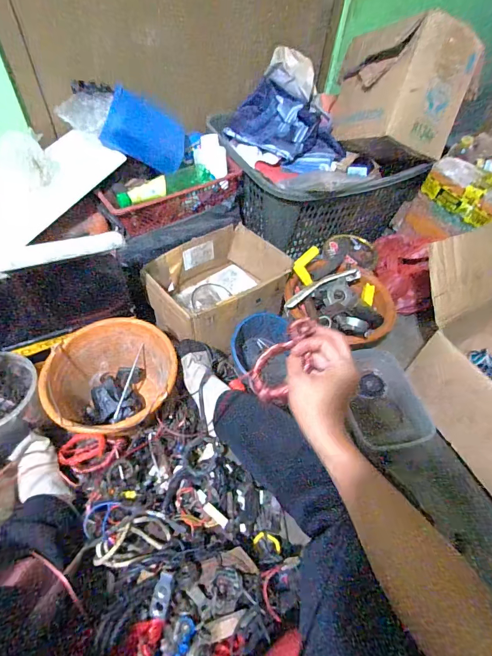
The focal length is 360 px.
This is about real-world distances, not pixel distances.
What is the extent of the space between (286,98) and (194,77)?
25.5 cm

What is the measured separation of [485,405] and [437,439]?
0.492 ft

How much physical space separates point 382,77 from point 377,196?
276 millimetres

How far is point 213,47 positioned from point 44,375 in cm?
88.4

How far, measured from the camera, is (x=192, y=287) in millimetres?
974

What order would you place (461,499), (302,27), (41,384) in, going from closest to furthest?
(41,384) < (461,499) < (302,27)

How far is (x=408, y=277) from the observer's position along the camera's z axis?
1.01 metres

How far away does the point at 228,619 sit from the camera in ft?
1.88

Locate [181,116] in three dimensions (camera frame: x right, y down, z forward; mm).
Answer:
(-177, -578, 987)

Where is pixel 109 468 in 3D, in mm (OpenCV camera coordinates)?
(-259, 266, 687)

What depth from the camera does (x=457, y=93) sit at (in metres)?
0.88

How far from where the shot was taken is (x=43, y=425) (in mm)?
729

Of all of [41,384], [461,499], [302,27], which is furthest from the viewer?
[302,27]

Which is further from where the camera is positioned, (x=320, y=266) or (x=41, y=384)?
(x=320, y=266)

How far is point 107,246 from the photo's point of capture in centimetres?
64.2

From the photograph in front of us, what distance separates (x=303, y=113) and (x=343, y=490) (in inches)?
37.77

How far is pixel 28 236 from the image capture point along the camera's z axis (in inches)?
28.26

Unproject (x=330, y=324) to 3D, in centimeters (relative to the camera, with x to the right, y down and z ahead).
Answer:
(19.4, -0.8, 83.0)

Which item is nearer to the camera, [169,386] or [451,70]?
[169,386]

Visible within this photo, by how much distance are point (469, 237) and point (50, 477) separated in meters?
0.94

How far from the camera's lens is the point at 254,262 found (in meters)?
0.95

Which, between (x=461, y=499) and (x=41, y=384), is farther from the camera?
(x=461, y=499)

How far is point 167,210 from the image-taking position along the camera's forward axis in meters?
0.86
